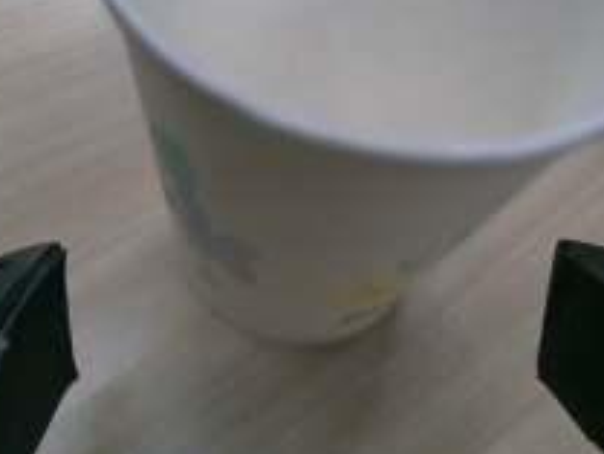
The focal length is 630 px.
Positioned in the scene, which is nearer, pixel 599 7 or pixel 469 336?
pixel 599 7

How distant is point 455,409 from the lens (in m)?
0.130

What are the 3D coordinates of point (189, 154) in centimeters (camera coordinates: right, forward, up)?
(-1.4, 7.5, 0.9)

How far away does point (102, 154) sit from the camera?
0.485ft

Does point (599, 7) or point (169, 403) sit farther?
point (169, 403)

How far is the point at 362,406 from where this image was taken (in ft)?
0.417

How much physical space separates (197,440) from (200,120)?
7.5 centimetres

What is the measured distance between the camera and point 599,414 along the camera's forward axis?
86 mm

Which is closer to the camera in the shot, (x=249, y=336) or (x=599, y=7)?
(x=599, y=7)

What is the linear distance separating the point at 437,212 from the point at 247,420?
0.068 meters

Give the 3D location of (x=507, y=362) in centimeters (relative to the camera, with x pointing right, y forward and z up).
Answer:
(4.3, 13.7, -2.9)

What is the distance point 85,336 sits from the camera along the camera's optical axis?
0.125 meters

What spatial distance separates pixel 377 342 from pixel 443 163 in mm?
79

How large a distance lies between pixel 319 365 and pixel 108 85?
0.294 ft

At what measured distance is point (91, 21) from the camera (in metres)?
0.169

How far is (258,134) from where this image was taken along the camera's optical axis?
0.062m

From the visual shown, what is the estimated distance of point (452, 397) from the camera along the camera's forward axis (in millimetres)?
131

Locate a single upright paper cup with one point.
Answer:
(356, 93)
